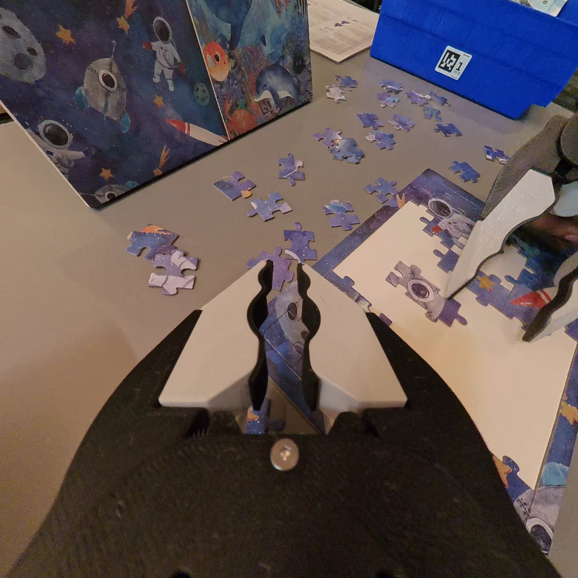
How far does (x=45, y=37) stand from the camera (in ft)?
0.480

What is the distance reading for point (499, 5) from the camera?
311 mm

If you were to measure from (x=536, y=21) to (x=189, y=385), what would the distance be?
55.0 centimetres

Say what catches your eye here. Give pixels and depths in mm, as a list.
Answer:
- blue-framed cardboard puzzle tray (500, 391): 176 mm
- grey desk (78, 312): 162 mm

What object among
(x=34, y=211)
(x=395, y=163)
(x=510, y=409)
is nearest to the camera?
(x=510, y=409)

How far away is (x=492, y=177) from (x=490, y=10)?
0.226 meters

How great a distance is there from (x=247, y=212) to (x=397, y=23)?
0.427 metres

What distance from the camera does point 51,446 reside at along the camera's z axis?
12.9 cm

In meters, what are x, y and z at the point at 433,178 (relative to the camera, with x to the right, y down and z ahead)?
(0.170, -0.130, 0.285)

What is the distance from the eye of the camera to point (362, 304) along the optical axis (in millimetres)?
194

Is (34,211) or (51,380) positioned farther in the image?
(34,211)

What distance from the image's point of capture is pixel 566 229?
0.679ft

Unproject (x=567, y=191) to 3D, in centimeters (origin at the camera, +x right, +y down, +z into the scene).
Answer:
(20.2, -7.1, 17.6)

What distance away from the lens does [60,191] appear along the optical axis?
20.5cm

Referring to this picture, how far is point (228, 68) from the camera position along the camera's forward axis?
0.761ft

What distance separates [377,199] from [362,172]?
0.138 ft

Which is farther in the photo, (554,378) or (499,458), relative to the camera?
(554,378)

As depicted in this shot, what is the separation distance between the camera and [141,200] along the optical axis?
212 millimetres
